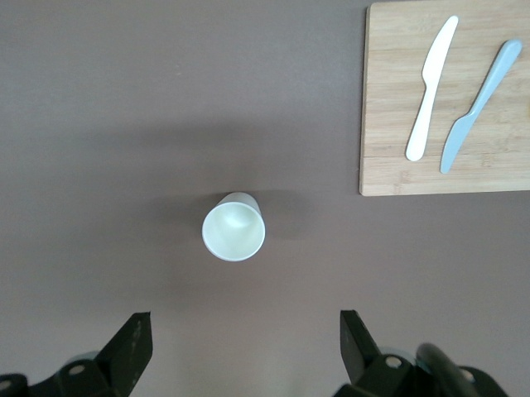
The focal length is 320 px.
forward reach from the jaw tips to the cup:
28.2 centimeters
TCP to the wooden cutting board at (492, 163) along tool axis:
27.6 centimeters
Gripper-view vertical move to the wooden cutting board:
up
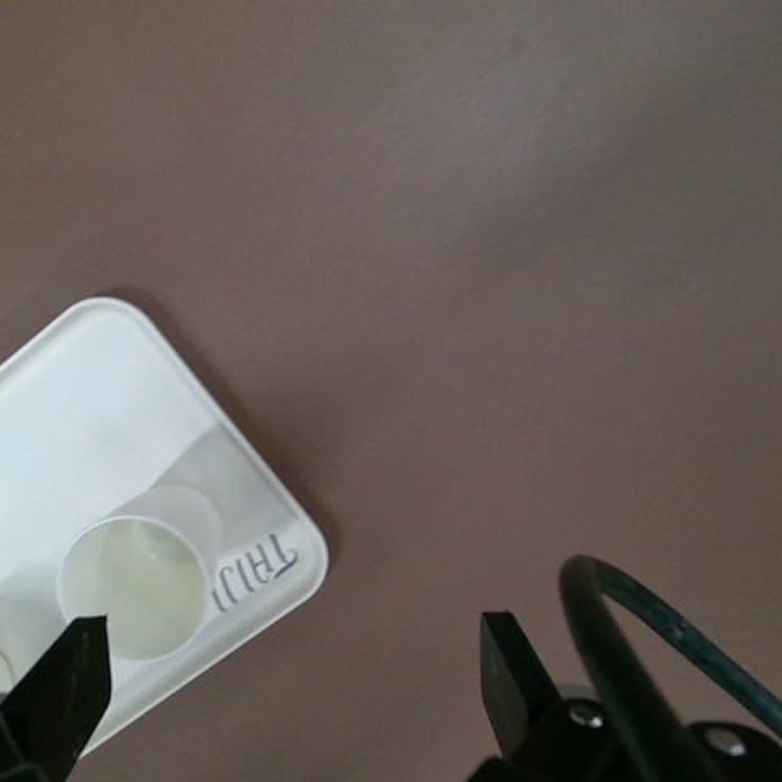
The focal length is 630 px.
forward reach from the jaw tips to the tray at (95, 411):
21.5 centimeters
TCP to the cup at (116, 579) along tool axis:
17.4 centimeters
Gripper-view vertical move to the tray:
up
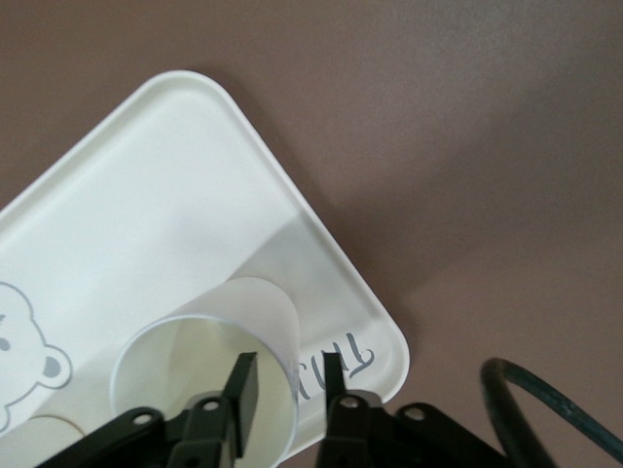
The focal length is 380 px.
forward reach from the jaw tips to the tray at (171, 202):
6.3 centimeters
TCP to the cup at (180, 358) along tool axis:
2.4 centimeters
Gripper-view vertical move to the tray:
up
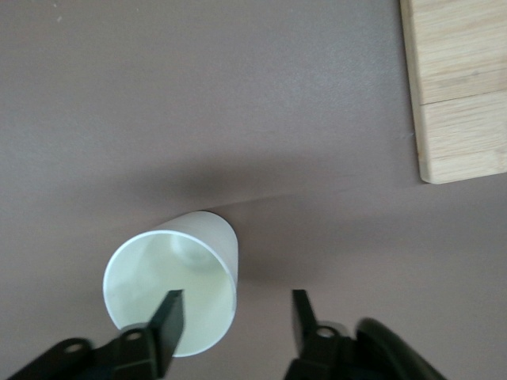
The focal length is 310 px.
forward reach from the jaw tips to the wooden cutting board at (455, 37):
5.0 centimeters
TCP to the cup along tool axis:
8.2 centimeters
Gripper-view vertical move to the wooden cutting board:
up
